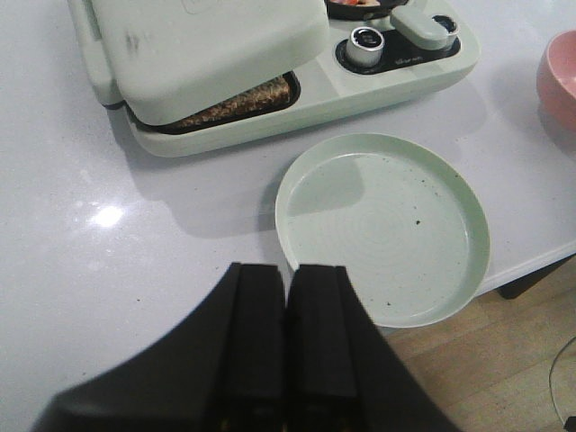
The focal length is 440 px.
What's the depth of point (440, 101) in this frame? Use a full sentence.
From the viewpoint of this photo, point (440, 101) is 48.0cm away.

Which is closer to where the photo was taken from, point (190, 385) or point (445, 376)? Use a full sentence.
For point (190, 385) versus point (445, 376), closer to the camera is point (190, 385).

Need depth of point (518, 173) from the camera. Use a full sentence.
Seen from the camera, point (518, 173) lies at a depth of 44.0cm.

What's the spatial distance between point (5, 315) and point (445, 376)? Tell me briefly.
Straight-line distance, point (5, 315) to point (445, 376): 102.5cm.

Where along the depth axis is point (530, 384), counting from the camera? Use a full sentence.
From the viewpoint of this photo, point (530, 384) is 109.5cm away.

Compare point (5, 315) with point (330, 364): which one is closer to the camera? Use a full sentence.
Measured from the camera, the closer of point (5, 315) and point (330, 364) is point (330, 364).

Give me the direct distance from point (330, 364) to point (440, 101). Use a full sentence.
A string stretched from point (330, 364) to point (440, 101) would measure 45.2cm.

